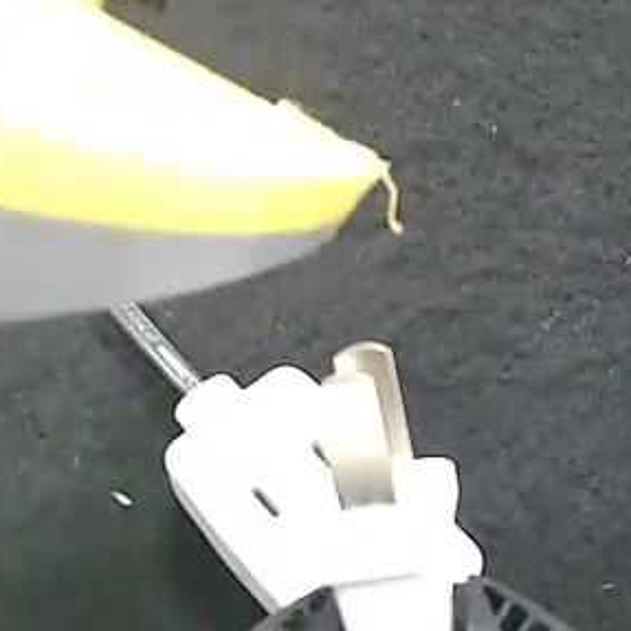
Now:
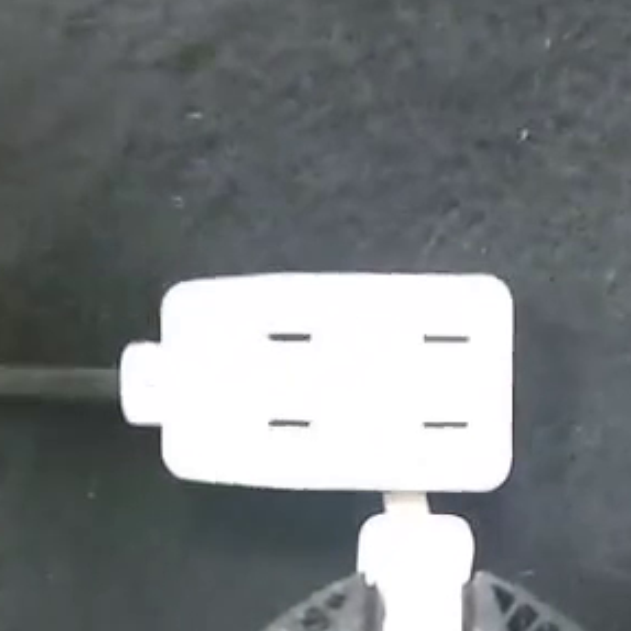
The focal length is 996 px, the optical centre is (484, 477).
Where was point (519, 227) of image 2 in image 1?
[619, 323]
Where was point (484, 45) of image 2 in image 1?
[602, 203]
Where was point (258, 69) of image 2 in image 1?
[436, 186]
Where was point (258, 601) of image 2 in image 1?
hidden
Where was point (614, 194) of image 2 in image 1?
out of view
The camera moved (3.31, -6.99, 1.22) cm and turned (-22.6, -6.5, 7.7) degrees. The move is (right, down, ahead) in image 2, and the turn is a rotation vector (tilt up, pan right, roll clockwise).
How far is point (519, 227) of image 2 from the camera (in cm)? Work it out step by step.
In image 1: (619, 323)
Lens distortion: small
With the camera's turn undone = (619, 323) rotated by (22.6, 6.5, -7.7) degrees = (714, -170)
Disparity in y = -170 - 227 = -397 px
Pixels from centre = -170 - 477 = -647 px
Depth = (focal length · move down - pixels from centre · move ahead) / disparity = (996 · (-6.99) - (-647) · 1.22) / (-397) = (-6962.04 - (-789.34)) / (-397) = -6172.7 / (-397) = 15.5 cm
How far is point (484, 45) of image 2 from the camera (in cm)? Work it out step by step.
In image 1: (602, 203)
Lens distortion: small
With the camera's turn undone = (602, 203) rotated by (22.6, 6.5, -7.7) degrees = (682, -340)
Disparity in y = -340 - 45 = -385 px
Pixels from centre = -340 - 477 = -817 px
Depth = (focal length · move down - pixels from centre · move ahead) / disparity = (996 · (-6.99) - (-817) · 1.22) / (-385) = (-6962.04 - (-996.74)) / (-385) = -5965.3 / (-385) = 15.5 cm
